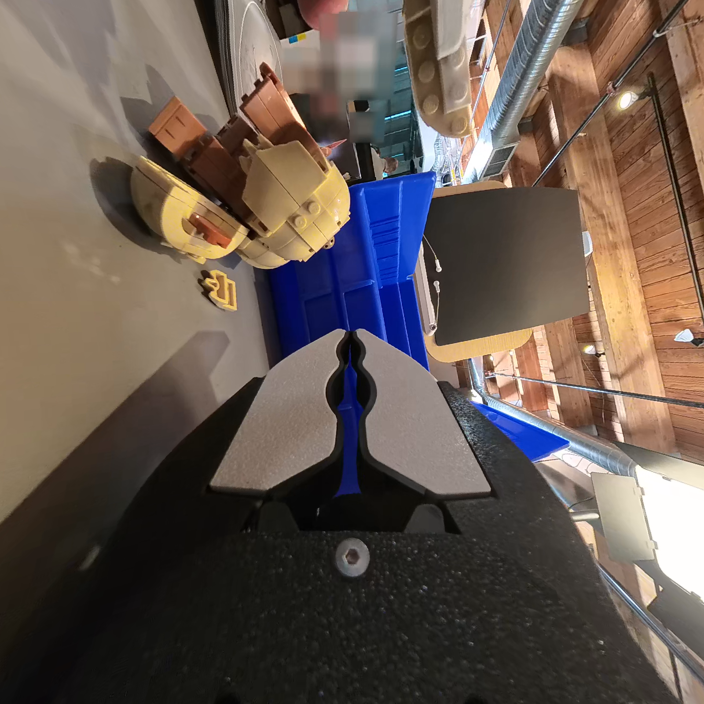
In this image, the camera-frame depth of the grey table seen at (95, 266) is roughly 0.3 feet.
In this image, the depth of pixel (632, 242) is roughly 9.9 feet.
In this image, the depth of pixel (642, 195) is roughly 9.2 feet.
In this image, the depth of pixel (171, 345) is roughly 0.4 feet.
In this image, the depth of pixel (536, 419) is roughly 13.8 feet.
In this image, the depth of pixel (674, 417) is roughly 9.4 feet.
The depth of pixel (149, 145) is 0.4 feet.
